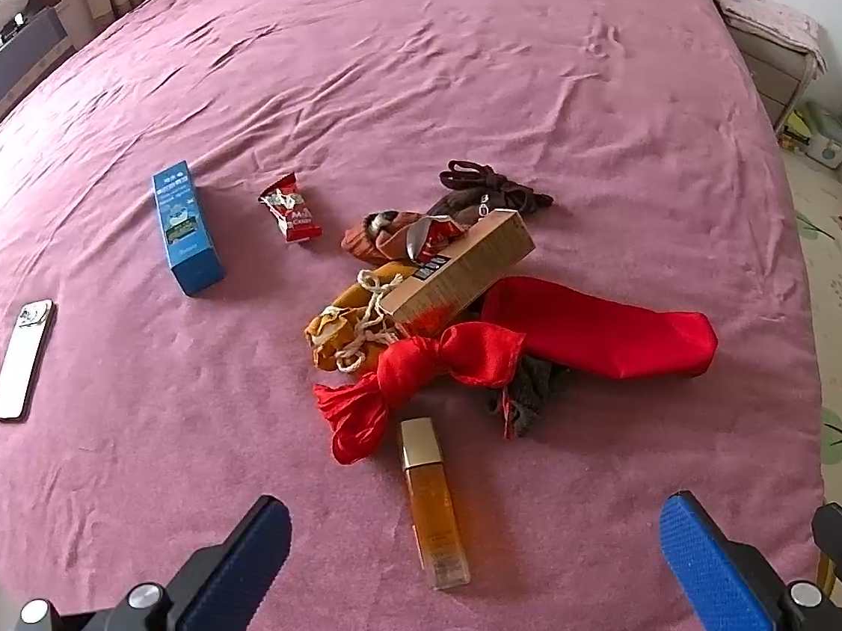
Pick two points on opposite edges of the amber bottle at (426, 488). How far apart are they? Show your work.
Physical size: about 12.1 cm
Edge pixels: (410, 419), (451, 589)
Size in pixels = sqrt((451 - 410)^2 + (589 - 419)^2) = 175 px
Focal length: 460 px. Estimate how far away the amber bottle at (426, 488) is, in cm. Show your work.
Distance from the camera = focal length * physical size / size in pixels = 460 * 12.1 / 175 = 31.8 cm
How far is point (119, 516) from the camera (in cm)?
29.5
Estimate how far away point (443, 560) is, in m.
0.285
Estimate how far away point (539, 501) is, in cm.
32.4
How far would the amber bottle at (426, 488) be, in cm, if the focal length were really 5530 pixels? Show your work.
Distance from the camera = focal length * physical size / size in pixels = 5530 * 12.1 / 175 = 382.4 cm
